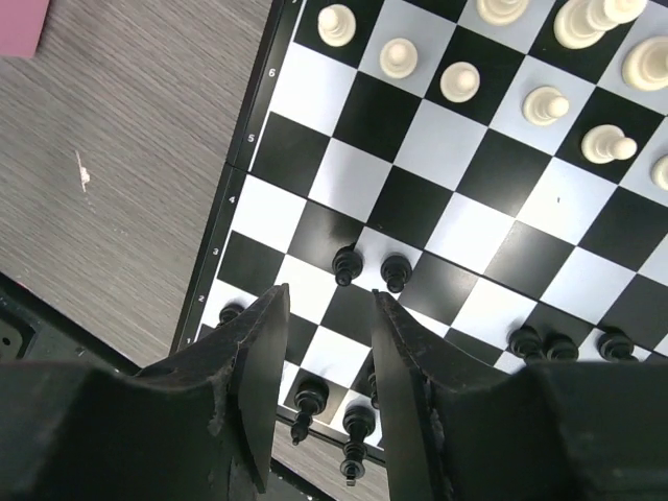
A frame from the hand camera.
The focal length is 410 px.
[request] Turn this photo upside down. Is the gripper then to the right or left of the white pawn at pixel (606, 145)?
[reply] right
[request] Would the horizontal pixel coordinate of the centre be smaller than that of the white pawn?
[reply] yes
